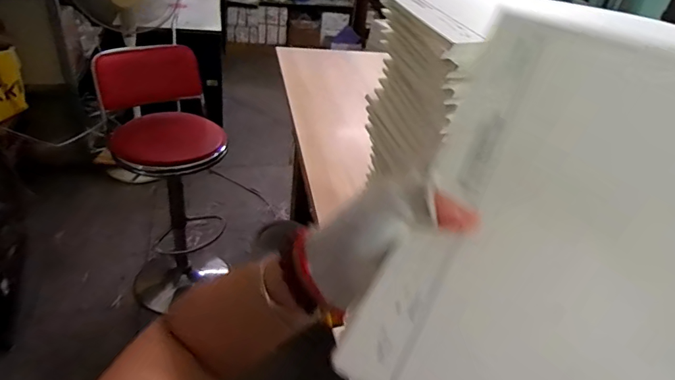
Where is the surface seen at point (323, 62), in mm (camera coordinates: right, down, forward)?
(-63, -591, 2061)

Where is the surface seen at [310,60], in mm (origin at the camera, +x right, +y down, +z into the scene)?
(-123, -594, 2041)

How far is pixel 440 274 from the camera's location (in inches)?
9.99

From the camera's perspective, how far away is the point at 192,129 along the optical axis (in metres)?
1.575

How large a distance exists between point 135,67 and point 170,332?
1321mm

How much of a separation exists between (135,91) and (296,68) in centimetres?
76.8

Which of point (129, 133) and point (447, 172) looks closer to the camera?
point (447, 172)

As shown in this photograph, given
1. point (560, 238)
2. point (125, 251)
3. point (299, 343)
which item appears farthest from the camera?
point (125, 251)

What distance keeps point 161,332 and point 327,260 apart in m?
0.177

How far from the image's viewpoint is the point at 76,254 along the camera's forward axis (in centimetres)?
190.3

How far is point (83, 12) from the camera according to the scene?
2.425 metres

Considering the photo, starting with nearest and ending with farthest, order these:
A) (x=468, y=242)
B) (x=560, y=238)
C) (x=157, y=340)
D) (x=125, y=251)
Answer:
(x=468, y=242), (x=560, y=238), (x=157, y=340), (x=125, y=251)

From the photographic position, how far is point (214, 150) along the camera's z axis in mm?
1537

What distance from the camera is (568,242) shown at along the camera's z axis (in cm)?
29.7

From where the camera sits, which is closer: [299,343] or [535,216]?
[535,216]

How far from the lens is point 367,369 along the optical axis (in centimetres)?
23.2

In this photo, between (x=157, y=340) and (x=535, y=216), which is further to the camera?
(x=157, y=340)

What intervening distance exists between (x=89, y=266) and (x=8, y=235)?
1.228 ft

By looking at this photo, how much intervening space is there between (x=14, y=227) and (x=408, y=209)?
1.756 meters

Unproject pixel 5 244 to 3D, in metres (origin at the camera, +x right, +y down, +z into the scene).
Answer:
(-1.108, 0.181, 1.533)

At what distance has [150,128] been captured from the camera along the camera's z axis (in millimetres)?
1564

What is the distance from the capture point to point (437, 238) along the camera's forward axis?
0.869 feet

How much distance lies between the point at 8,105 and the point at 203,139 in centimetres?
101.1
